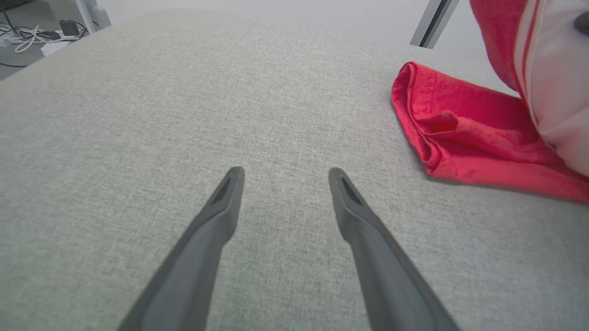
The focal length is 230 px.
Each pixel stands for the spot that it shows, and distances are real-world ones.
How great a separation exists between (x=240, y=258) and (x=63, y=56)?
30.3cm

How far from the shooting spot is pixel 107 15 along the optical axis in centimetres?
71.6

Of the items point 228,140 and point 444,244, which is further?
point 228,140

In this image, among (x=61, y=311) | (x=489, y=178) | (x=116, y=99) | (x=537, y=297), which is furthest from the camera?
(x=116, y=99)

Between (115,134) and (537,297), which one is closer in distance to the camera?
(537,297)

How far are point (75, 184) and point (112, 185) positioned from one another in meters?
0.02

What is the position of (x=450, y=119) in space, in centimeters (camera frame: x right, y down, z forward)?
(11.0, -2.8, 15.7)

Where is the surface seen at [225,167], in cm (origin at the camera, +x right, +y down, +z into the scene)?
(-4.4, 0.6, 14.7)

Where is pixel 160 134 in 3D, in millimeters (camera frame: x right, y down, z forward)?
(-96, -18, 160)

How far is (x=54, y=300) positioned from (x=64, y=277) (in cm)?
1.0

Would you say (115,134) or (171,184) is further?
(115,134)

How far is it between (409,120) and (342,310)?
14.9 cm

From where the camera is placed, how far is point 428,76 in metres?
0.19

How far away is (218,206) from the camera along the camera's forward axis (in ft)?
0.26

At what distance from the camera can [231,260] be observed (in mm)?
113

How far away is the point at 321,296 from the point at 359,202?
58 mm

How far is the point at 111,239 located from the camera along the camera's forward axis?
11.6 centimetres

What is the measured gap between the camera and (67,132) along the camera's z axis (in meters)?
0.16

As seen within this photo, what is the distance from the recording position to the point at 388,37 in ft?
2.08

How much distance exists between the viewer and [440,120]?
164 millimetres

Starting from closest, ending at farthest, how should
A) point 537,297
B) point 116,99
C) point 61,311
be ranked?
point 61,311, point 537,297, point 116,99

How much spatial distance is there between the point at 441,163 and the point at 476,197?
0.04 metres

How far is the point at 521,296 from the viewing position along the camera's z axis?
0.377ft
